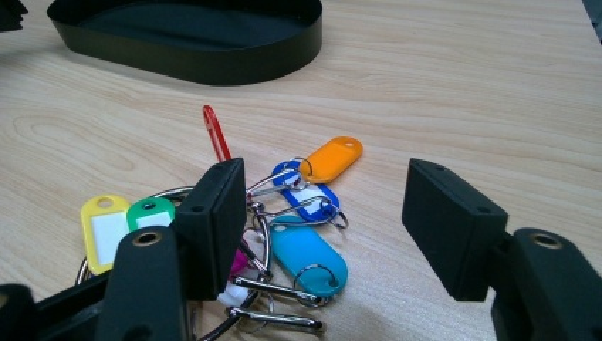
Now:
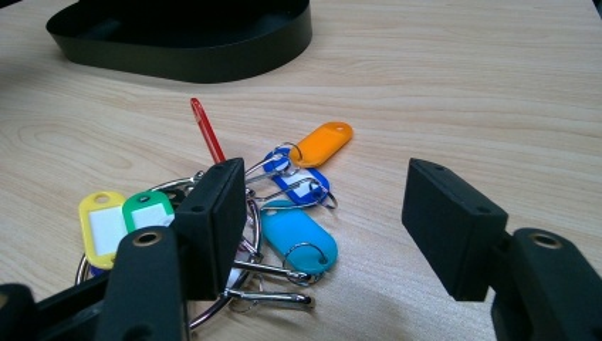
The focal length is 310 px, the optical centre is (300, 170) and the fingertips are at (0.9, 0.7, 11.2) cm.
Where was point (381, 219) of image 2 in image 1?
[390, 242]
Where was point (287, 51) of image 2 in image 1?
[298, 59]
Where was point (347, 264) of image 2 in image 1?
[356, 287]
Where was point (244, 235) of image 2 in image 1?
[254, 251]
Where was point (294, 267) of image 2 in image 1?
[305, 289]
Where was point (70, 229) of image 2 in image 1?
[68, 232]
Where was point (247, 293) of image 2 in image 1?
[256, 313]
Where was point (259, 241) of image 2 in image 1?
[269, 258]
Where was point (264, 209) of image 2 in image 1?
[273, 225]
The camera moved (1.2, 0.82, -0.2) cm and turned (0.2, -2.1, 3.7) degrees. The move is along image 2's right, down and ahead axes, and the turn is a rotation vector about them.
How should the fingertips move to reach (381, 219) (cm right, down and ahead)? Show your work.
In image 1: (390, 242)
Lens distortion: small
Corrected for the turn = (390, 242) rotated by (-0.2, 2.1, -3.7) degrees = (407, 238)
Disparity in x = 407 - 381 = 26 px
Pixels from centre = 407 - 300 = 107 px
Depth = (focal length × move right - pixels from centre × move ahead) / disparity = (310 × 1.2 - 107 × (-0.2)) / 26 = (372 - (-21.4)) / 26 = 393.4 / 26 = 15.1 cm
Right of the camera = (x - centre x) × depth / focal length = (381 - 300) × 15.1 / 310 = 3.9 cm
Down from the camera = (y - centre y) × depth / focal length = (219 - 170) × 15.1 / 310 = 2.4 cm
From the fingertips = (right, down, depth) - fingertips = (3.9, 2.4, 15.1) - (0.9, 0.7, 11.2) = (3.0, 1.7, 3.9) cm
Is that point where the fingertips would close? no
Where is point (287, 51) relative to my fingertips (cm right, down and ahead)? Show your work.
In image 1: (298, 59)
Lens distortion: small
Corrected for the turn = (298, 59) rotated by (-0.2, 2.1, -3.7) degrees = (302, 60)
Disparity in x = 302 - 287 = 15 px
Pixels from centre = 302 - 300 = 2 px
Depth = (focal length × move right - pixels from centre × move ahead) / disparity = (310 × 1.2 - 2 × (-0.2)) / 15 = (372 - (-0.4)) / 15 = 372.4 / 15 = 24.8 cm
Right of the camera = (x - centre x) × depth / focal length = (287 - 300) × 24.8 / 310 = -1.0 cm
Down from the camera = (y - centre y) × depth / focal length = (51 - 170) × 24.8 / 310 = -9.5 cm
From the fingertips = (right, down, depth) - fingertips = (-1.0, -9.5, 24.8) - (0.9, 0.7, 11.2) = (-1.9, -10.2, 13.6) cm
Is that point where the fingertips would close? no
